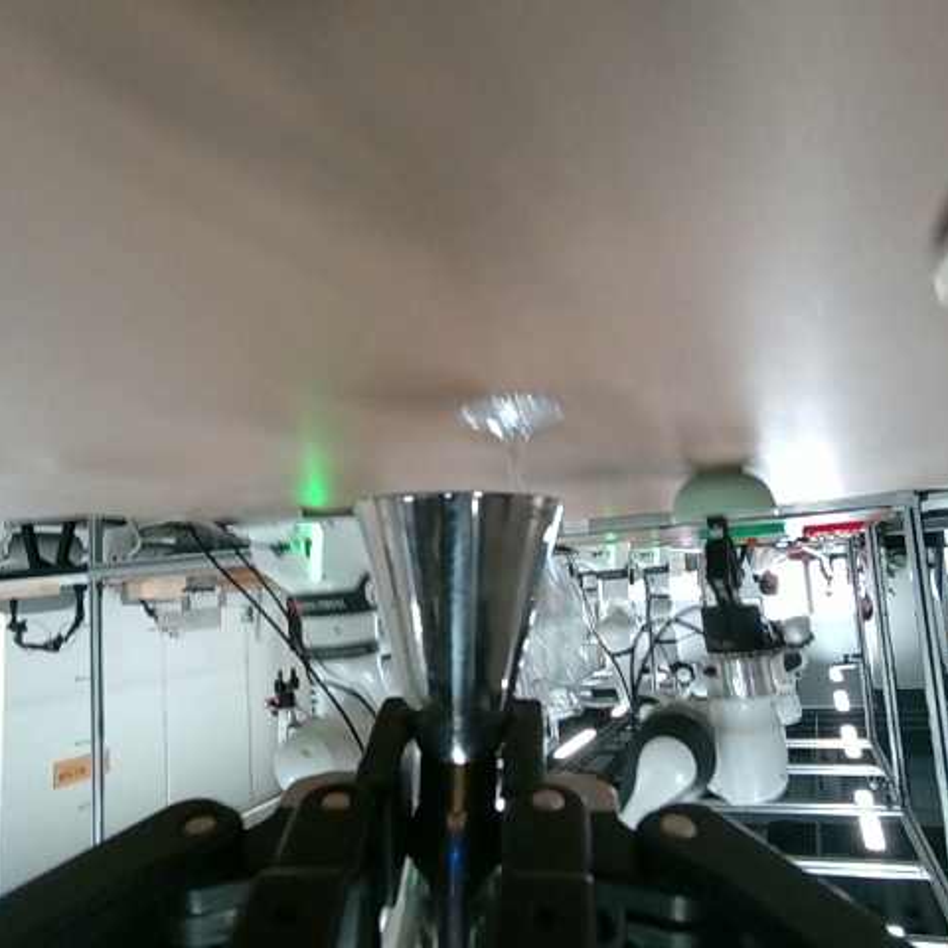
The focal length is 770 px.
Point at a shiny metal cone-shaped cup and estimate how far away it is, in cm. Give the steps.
Pixel: (455, 557)
Opposite edges: (458, 492), (458, 763)
Apparent span = 763 - 492 = 271 px
Real span: about 4.9 cm
Distance from the camera = focal length * real span / apparent span = 770 * 4.9 / 271 = 13.9 cm
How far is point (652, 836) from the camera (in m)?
0.108
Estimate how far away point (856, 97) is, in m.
0.184
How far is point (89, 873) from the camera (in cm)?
9.9
